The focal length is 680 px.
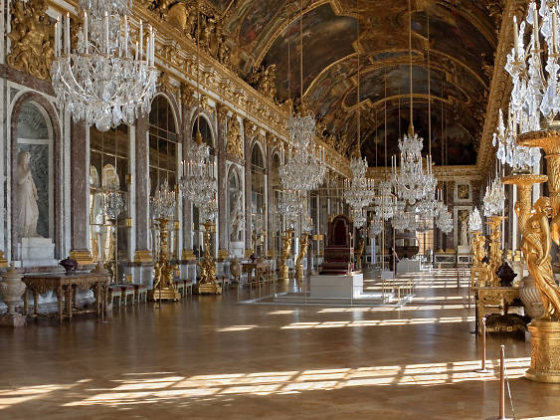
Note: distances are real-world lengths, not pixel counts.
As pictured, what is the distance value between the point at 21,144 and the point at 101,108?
5324mm

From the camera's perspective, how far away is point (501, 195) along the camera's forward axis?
53.0ft

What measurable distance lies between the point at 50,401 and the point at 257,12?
18.6 metres

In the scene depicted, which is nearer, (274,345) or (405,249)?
(274,345)

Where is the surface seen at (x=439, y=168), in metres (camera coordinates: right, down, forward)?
(10.77, -2.79, 46.10)

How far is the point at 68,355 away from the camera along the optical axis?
8.16 metres

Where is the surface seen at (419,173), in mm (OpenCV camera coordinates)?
(3490, -910, 17075)

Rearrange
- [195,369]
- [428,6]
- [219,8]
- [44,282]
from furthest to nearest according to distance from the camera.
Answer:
[428,6], [219,8], [44,282], [195,369]

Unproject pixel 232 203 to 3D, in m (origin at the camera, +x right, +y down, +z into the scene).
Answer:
(-1.66, -0.23, 23.68)

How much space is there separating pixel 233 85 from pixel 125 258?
863 cm

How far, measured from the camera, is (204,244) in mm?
19399

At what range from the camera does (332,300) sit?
1635 centimetres

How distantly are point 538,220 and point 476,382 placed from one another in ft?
5.46

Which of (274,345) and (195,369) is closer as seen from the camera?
(195,369)

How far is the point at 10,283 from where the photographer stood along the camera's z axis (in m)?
10.8

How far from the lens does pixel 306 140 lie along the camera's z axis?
15.2 m

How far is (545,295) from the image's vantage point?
6701 millimetres

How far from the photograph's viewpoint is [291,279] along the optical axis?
26.6m

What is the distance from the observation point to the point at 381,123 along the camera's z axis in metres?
45.0

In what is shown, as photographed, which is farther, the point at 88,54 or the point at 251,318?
the point at 251,318

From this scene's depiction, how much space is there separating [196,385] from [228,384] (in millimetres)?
303

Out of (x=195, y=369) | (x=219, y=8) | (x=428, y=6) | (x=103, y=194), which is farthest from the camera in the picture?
(x=428, y=6)

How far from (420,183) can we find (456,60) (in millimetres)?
13145
